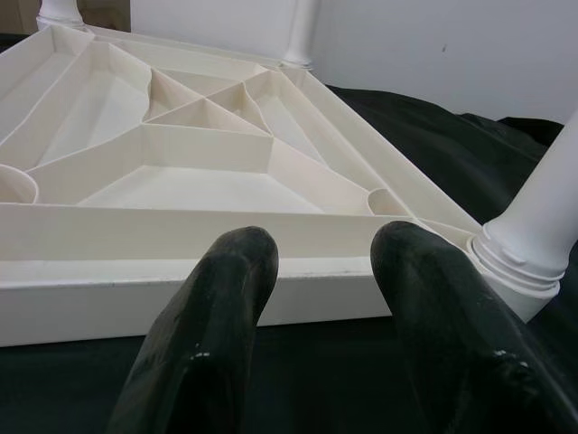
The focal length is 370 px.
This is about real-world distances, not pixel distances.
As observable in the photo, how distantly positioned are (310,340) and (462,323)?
0.416 ft

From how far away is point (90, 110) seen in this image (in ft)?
1.066

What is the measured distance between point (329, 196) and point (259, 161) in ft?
0.226

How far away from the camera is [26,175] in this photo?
0.575 feet

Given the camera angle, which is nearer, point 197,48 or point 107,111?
point 107,111

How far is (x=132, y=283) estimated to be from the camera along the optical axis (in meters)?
0.143

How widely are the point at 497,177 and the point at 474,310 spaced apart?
1.313ft

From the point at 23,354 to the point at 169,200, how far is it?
4.88 inches

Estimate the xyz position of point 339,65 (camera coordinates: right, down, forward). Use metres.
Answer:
(0.074, -0.252, 0.610)

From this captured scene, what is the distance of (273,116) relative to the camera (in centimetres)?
42.3

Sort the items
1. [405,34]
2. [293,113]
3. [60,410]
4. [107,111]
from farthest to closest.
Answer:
[405,34] > [293,113] > [107,111] > [60,410]

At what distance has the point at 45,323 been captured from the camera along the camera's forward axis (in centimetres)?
14.0

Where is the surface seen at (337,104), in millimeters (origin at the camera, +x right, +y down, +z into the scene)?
(50, -132, 429)

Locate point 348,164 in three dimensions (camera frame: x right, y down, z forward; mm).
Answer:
(47, -46, 318)

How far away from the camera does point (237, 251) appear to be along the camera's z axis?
0.079 metres

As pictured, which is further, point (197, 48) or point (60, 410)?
point (197, 48)

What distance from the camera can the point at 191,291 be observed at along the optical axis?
0.218ft

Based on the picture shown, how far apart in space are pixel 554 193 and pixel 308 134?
0.247 m

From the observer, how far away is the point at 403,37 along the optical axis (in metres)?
0.618

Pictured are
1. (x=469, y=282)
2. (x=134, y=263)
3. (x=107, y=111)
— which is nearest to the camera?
(x=469, y=282)

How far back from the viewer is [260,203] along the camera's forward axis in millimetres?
268

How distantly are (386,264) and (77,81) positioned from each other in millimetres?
363

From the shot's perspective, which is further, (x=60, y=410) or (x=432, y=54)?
(x=432, y=54)
